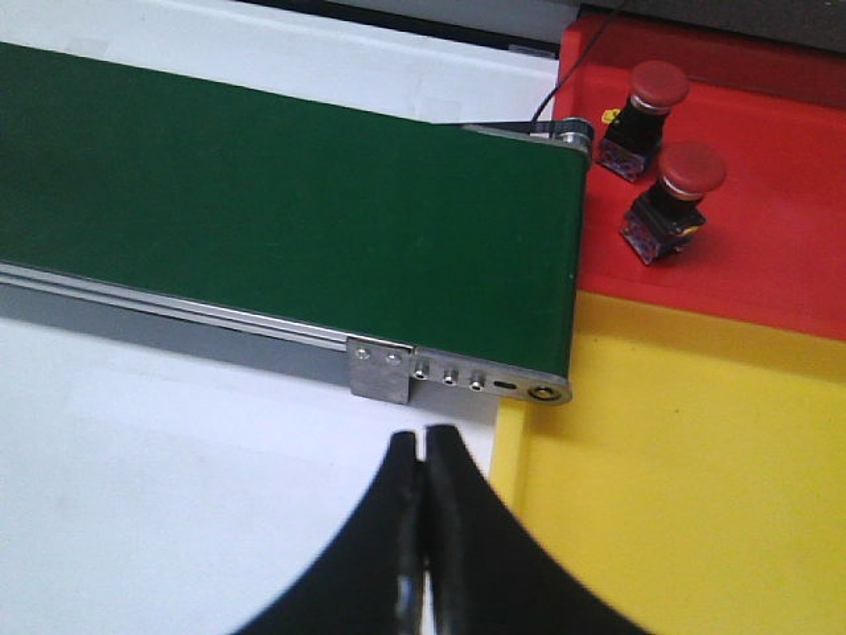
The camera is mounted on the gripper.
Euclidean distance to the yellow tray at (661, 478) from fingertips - 28.4 centimeters
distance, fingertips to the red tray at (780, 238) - 42.1 centimeters
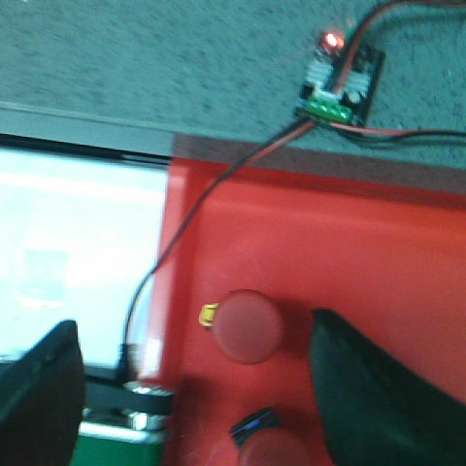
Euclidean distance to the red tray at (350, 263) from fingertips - 23.0 centimeters
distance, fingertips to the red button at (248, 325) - 13.0 centimeters
